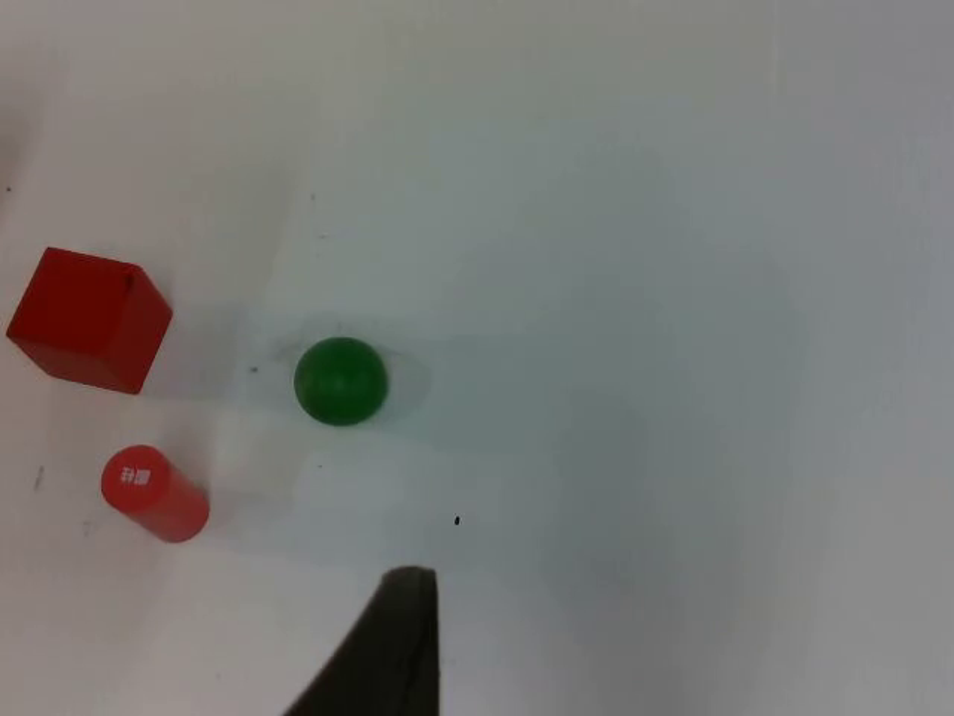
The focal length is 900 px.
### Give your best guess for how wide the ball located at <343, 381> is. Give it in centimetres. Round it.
Approximately 4 centimetres.

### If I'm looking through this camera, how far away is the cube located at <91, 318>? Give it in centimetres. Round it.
Approximately 42 centimetres.

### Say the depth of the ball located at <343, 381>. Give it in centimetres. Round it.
Approximately 42 centimetres.

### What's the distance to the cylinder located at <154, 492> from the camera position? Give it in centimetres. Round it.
Approximately 38 centimetres.

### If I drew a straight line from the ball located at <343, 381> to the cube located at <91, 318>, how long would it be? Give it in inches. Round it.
Approximately 5 inches.

